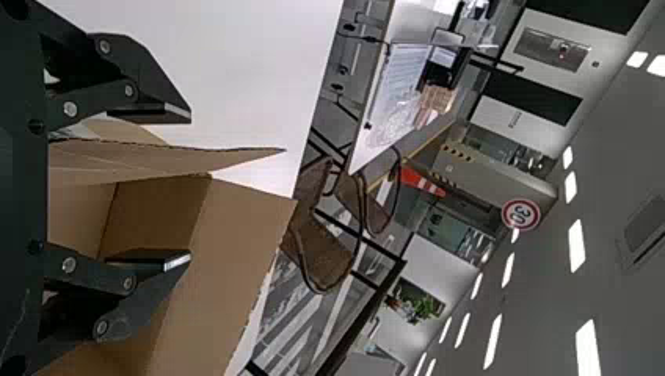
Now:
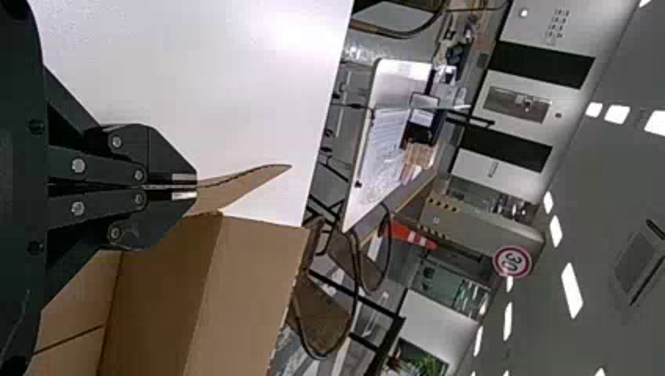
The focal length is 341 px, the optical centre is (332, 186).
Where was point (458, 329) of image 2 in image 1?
[459, 274]
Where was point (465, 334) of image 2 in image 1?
[464, 279]
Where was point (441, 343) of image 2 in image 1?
[440, 285]
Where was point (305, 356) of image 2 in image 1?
[307, 289]
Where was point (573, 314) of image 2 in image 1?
[573, 268]
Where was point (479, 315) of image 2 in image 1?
[480, 262]
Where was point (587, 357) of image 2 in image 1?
[580, 307]
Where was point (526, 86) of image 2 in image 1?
[565, 29]
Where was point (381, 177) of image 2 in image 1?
[393, 120]
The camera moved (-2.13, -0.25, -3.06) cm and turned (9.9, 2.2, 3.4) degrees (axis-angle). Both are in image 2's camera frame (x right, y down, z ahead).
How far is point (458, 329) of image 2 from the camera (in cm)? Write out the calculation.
Same point in image 1: (459, 274)
Lens distortion: small
With the camera's turn undone = (459, 274) rotated by (-9.9, -2.2, -3.4) degrees = (458, 331)
Shift in y = 331 − 329 = 2 px, too small to triangulate
Estimated depth ≈ 1066.2 cm
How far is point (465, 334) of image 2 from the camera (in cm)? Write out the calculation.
Same point in image 1: (464, 279)
Lens distortion: small
With the camera's turn undone = (464, 279) rotated by (-9.9, -2.2, -3.4) degrees = (464, 336)
Shift in y = 336 − 334 = 2 px, too small to triangulate
Estimated depth ≈ 1059.2 cm
